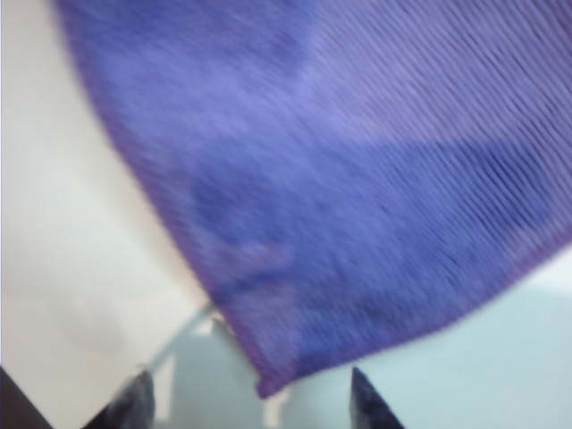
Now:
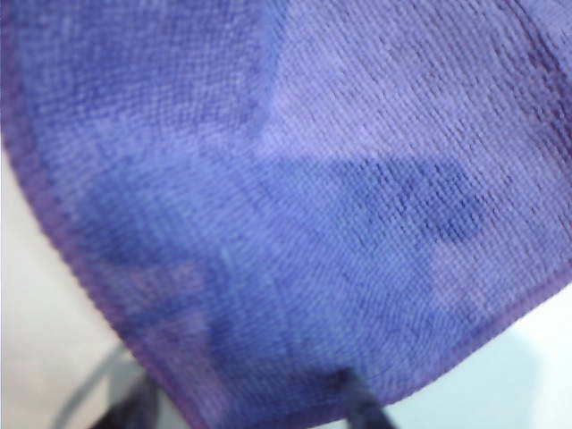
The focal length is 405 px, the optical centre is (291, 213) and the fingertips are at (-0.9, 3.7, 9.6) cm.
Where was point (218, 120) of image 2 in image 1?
[260, 56]
